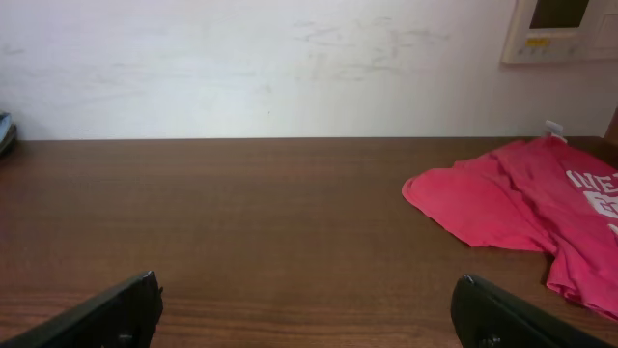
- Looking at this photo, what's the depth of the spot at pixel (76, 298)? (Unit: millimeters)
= 298
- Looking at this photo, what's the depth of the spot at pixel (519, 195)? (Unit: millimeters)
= 428
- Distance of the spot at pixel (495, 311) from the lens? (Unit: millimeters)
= 75
